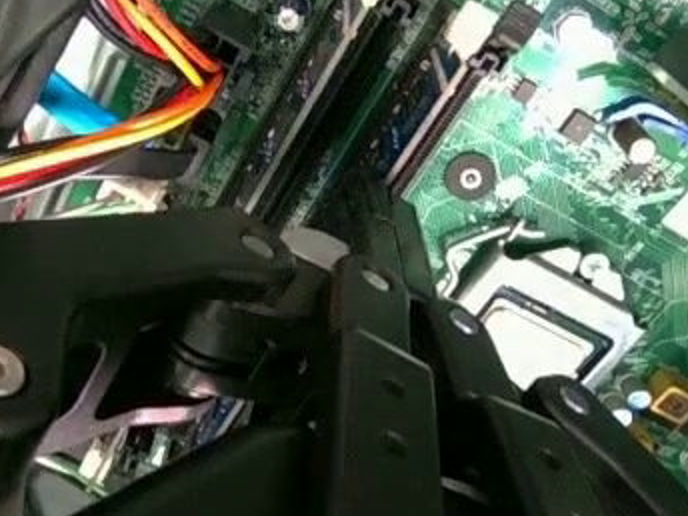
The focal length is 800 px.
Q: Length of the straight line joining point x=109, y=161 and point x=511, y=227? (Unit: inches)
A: about 3.8 inches
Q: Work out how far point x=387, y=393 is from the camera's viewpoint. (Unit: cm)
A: about 9.1 centimetres
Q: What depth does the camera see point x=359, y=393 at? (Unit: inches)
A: about 3.5 inches
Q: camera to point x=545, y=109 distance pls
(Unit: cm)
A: about 17.8 centimetres
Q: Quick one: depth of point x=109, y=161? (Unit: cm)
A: about 13.7 centimetres
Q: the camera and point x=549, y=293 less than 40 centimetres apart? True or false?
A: true
